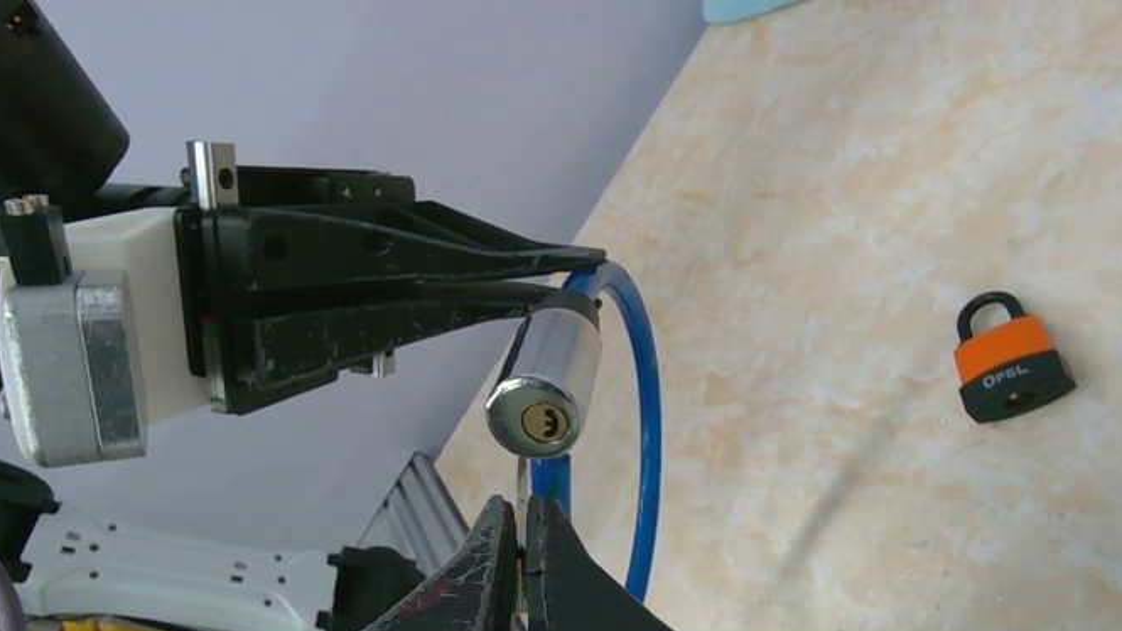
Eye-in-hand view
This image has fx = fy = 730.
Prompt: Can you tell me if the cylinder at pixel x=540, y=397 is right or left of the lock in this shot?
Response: left

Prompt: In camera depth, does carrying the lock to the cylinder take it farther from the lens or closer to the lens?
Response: closer

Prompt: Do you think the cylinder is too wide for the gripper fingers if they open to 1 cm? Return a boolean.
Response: true

